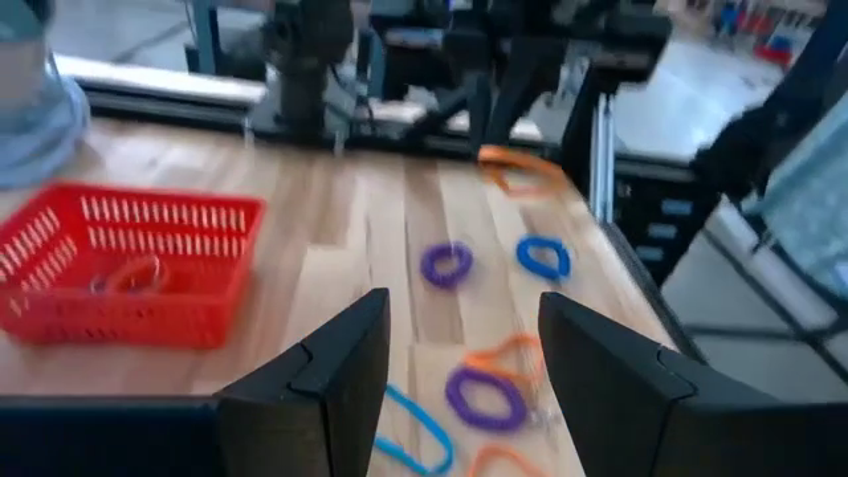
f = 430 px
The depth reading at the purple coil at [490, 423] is 270 mm.
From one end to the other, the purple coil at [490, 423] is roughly 55 mm.
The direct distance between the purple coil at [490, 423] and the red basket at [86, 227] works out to 331 mm.
